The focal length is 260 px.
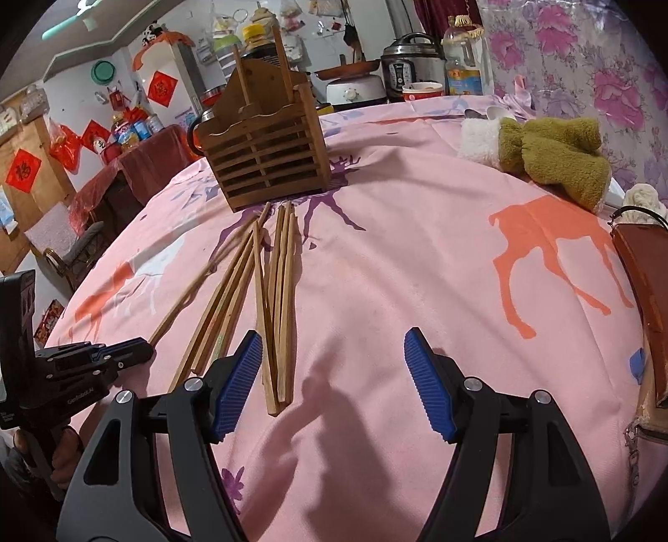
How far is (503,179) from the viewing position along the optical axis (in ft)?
0.682

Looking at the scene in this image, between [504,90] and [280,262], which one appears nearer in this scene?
[280,262]

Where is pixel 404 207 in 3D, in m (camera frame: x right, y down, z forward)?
(0.066, -0.057, 0.233)

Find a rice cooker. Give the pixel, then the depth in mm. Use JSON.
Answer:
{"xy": [411, 69], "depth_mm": 651}

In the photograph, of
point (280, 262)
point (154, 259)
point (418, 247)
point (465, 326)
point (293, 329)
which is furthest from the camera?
point (154, 259)

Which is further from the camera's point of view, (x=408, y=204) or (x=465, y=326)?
(x=408, y=204)

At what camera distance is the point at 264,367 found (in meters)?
0.147

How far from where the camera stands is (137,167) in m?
1.317

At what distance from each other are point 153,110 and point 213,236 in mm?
2774

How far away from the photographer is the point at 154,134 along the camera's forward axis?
1.462 meters

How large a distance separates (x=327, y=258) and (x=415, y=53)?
2.927 ft

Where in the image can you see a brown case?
(643, 300)

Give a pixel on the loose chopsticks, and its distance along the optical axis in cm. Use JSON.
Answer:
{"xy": [280, 292], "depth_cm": 19.6}

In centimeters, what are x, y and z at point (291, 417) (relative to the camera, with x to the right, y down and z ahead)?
(-2.4, 8.2, 12.2)

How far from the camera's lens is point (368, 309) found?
0.162m

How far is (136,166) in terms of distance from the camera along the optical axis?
1.303 meters

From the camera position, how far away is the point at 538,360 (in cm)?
10.3

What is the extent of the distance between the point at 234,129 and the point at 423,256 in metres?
0.253

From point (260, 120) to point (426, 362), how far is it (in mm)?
286

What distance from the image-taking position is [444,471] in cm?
8.2
